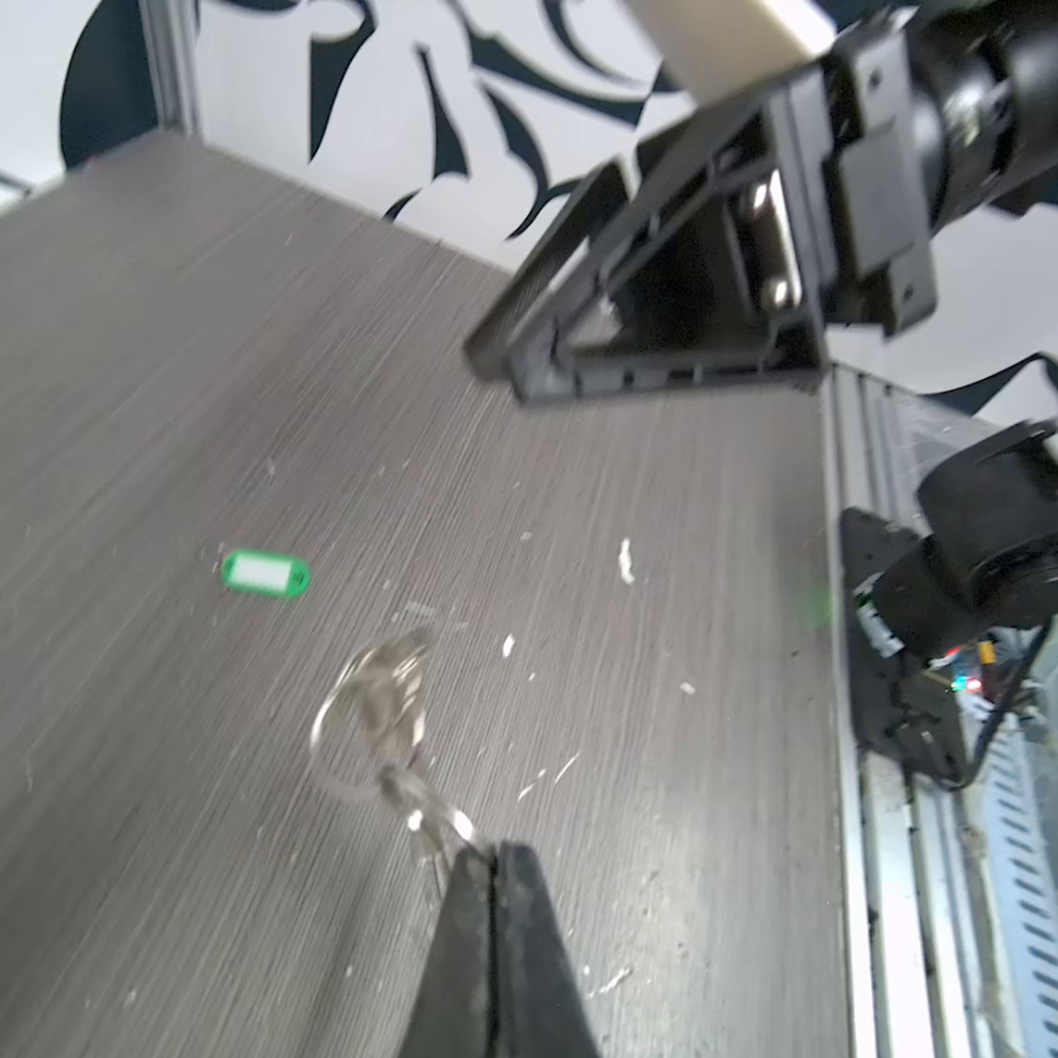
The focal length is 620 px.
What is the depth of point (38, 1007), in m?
0.24
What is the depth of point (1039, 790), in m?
0.39
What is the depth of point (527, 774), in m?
0.33
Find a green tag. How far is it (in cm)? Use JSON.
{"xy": [267, 573], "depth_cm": 36.2}
